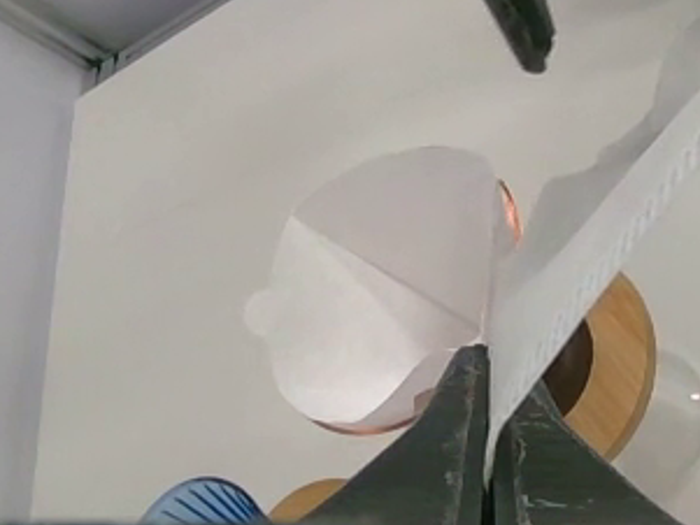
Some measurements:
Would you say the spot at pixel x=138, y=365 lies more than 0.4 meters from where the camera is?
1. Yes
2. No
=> 1.
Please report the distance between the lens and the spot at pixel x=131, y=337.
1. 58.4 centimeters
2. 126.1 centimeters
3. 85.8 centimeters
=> 3.
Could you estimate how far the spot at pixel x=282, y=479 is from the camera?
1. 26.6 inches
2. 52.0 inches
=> 1.
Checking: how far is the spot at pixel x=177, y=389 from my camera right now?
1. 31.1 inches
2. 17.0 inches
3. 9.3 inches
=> 1.
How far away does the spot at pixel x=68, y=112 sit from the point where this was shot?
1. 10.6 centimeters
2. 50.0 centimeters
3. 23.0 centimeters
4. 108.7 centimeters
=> 4.
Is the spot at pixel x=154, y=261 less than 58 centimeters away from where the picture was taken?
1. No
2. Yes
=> 1.
